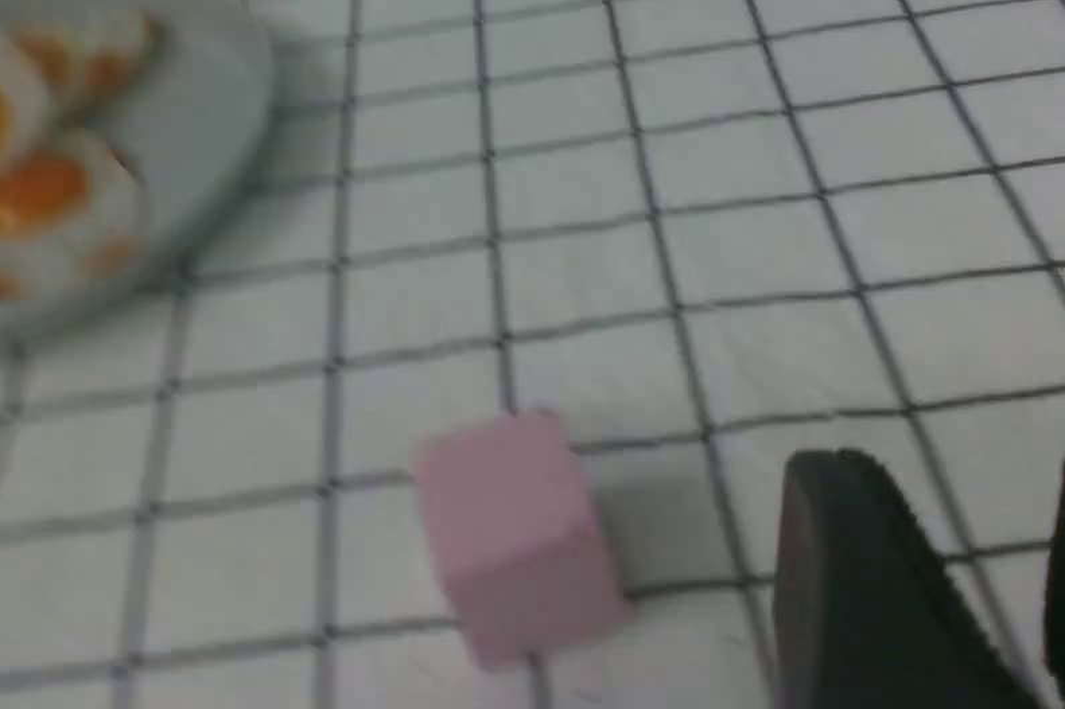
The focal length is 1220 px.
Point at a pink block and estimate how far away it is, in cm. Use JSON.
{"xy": [520, 534], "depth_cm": 24.3}
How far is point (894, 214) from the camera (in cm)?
34.2
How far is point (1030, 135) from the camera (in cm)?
35.6
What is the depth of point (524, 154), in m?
0.391
